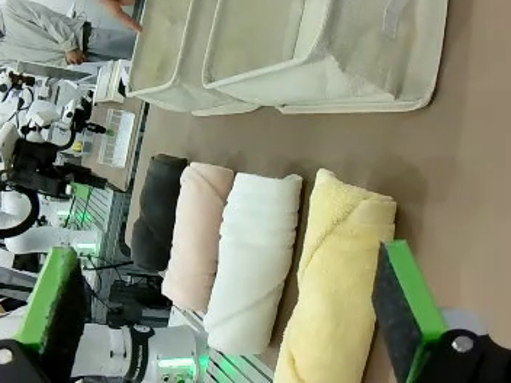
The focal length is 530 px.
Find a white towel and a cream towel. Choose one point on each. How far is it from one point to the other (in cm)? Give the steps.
White towel: pixel (262, 211), depth ~ 57.3 cm
Cream towel: pixel (203, 183), depth ~ 73.0 cm
Offset across the image ~ 7.5 cm
Depth offset = 73.0 - 57.3 = 15.7 cm
Straight-line distance = sqrt(offset across the image**2 + depth offset**2) = sqrt(7.5**2 + 15.7**2) = 17.4 cm
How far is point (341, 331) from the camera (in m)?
0.421
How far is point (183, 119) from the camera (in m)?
1.024
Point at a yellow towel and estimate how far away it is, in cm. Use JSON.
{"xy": [330, 328], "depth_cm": 42.2}
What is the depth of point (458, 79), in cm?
43.3
